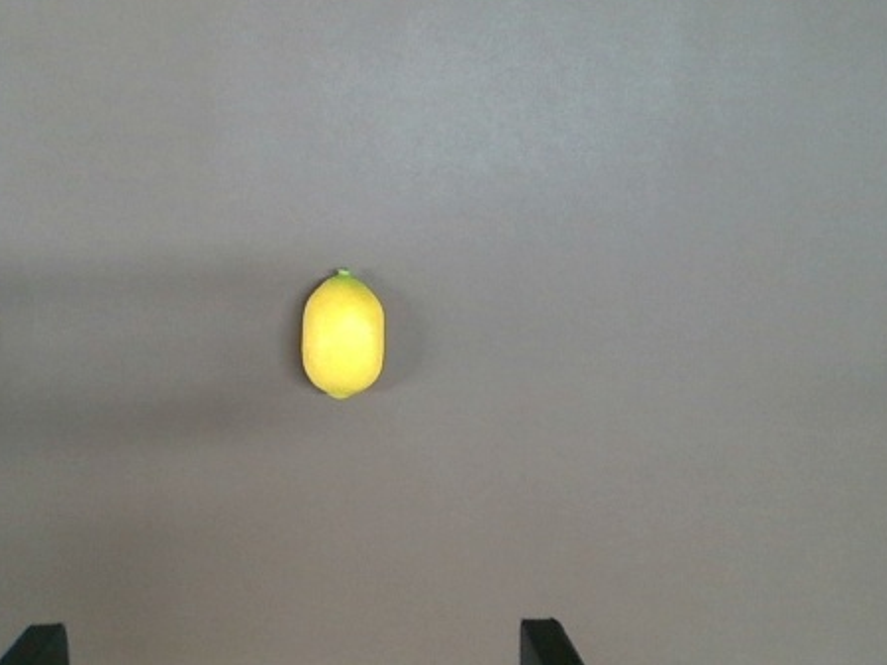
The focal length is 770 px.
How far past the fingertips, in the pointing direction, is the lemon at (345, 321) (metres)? Approx. 0.370 metres.
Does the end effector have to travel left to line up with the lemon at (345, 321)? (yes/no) No
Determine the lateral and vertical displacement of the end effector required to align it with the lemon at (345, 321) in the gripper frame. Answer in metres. Right: 0.013 metres / up: 0.039 metres.
